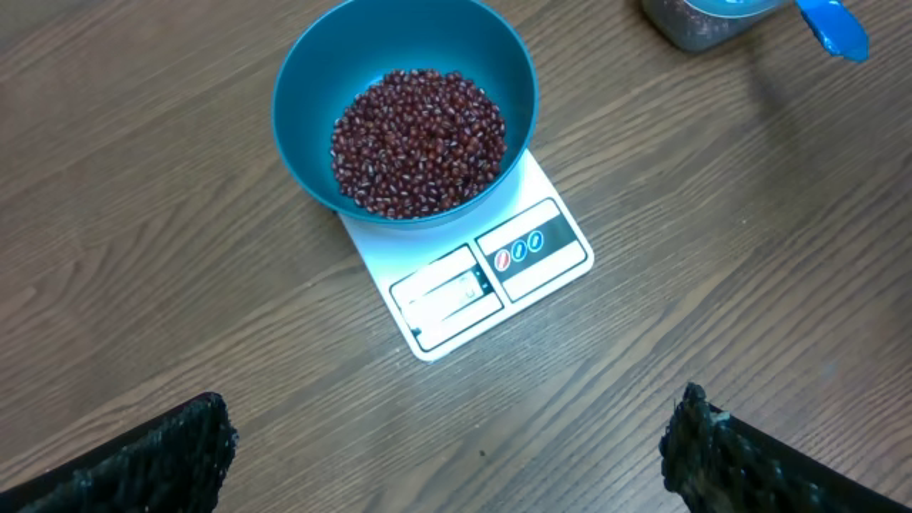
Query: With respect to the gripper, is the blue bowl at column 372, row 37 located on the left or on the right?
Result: left
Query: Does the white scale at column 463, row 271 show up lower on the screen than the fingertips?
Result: no
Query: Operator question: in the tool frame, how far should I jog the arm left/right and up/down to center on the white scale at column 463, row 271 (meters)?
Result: right: 0.004 meters / down: 0.087 meters
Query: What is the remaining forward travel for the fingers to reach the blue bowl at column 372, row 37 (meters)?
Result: ~0.297 meters
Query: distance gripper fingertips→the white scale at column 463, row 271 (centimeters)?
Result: ~24.8 centimeters
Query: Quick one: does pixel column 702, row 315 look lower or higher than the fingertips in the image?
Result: higher
